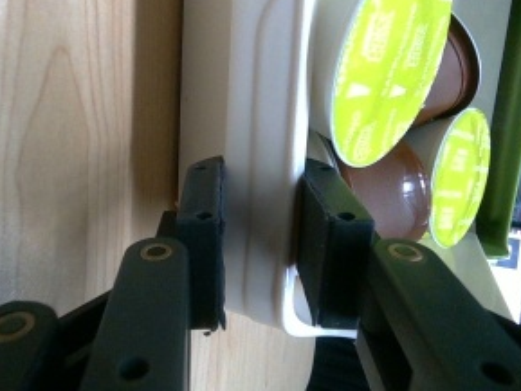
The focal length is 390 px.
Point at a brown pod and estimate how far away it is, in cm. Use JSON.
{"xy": [451, 105], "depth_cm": 11.9}
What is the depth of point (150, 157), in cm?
13.6
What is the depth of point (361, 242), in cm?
7.2
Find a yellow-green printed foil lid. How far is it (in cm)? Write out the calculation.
Position in the image: (462, 161)
Edge pixels: (441, 245), (475, 111)
Apparent size = √((475 - 441)² + (245 - 111)²) = 138 px
Real size ≈ 4.4 cm
Depth = focal length × real size / apparent size = 390 × 4.4 / 138 = 12.4 cm
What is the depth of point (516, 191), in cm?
18.3
